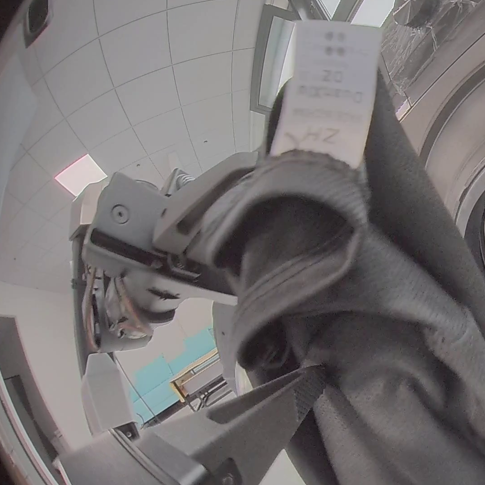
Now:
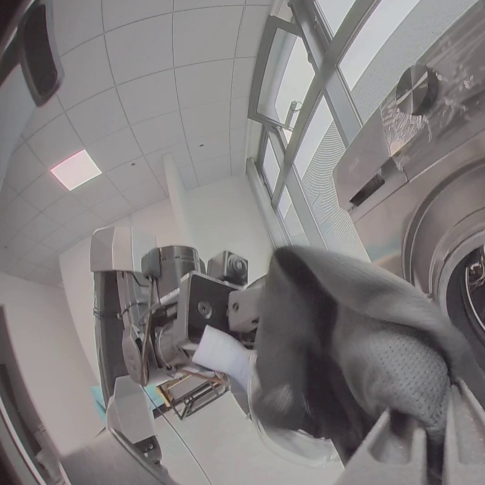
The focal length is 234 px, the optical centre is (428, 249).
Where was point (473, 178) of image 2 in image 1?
out of view
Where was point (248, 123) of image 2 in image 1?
[251, 115]
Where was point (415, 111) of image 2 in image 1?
[414, 18]
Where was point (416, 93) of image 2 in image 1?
[415, 0]
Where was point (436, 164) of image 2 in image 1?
[443, 76]
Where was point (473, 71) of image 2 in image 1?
out of view
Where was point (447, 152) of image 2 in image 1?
[456, 58]
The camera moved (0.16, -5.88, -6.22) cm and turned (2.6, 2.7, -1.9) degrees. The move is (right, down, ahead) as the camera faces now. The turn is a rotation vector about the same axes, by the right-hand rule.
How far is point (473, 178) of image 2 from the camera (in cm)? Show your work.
In image 1: out of view, so can't triangulate
Depth ≈ 25.0 cm
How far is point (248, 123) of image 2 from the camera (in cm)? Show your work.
In image 1: (251, 115)
Lens distortion: too large to triangulate
Depth ≈ 250.5 cm
